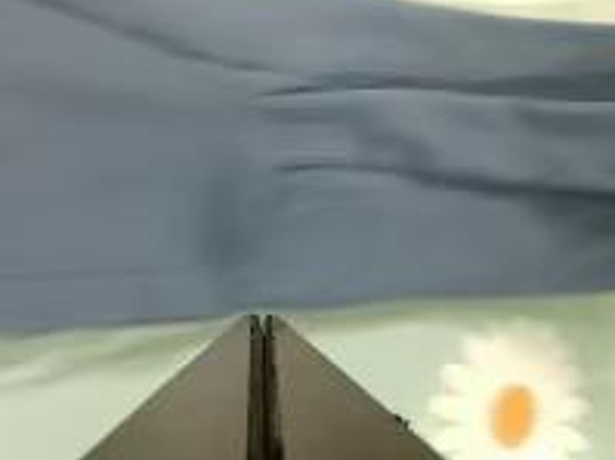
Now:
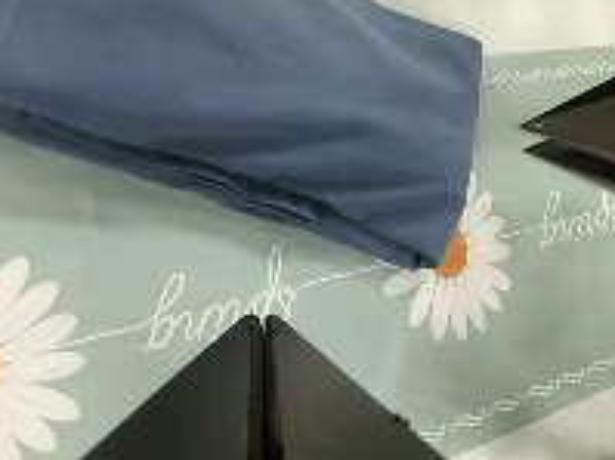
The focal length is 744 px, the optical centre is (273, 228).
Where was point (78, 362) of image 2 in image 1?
out of view
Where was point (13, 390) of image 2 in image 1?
out of view
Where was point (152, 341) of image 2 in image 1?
out of view
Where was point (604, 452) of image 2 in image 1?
out of view
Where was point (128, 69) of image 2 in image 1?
[173, 275]
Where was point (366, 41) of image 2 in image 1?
[442, 190]
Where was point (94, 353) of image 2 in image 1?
out of view
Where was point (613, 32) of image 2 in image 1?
out of view
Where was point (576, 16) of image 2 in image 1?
out of view
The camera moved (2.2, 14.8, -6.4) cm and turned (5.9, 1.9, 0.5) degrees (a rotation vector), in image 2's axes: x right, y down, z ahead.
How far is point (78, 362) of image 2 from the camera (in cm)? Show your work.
Same point in image 1: out of view, so can't triangulate
Depth by eye ≈ 37.8 cm
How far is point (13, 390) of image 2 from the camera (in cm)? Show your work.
Same point in image 1: out of view, so can't triangulate
Depth by eye ≈ 36.1 cm
